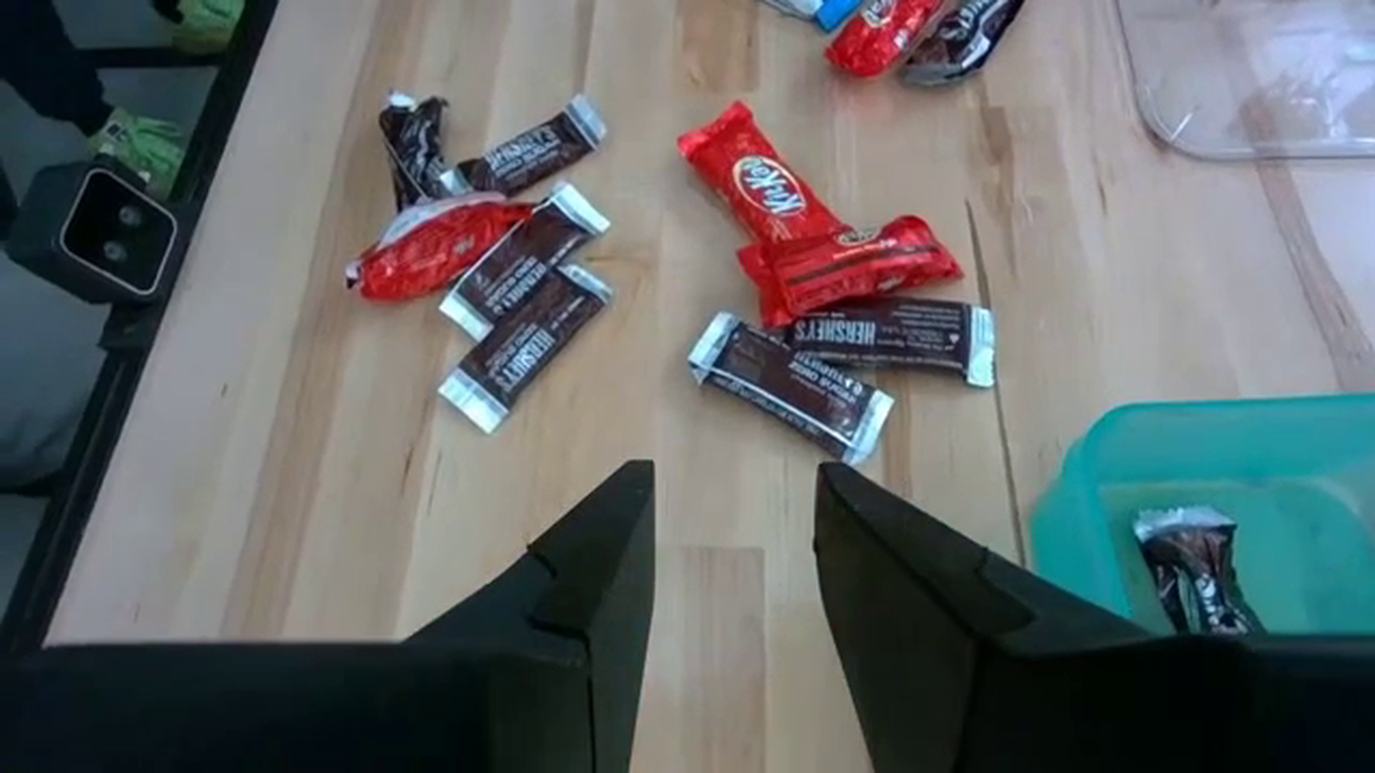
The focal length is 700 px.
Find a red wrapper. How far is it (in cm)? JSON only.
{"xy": [780, 211], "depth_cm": 28.5}
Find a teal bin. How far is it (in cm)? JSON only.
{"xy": [1268, 460], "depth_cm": 22.5}
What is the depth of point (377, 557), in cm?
26.3
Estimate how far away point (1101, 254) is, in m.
0.280
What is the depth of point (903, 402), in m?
0.265
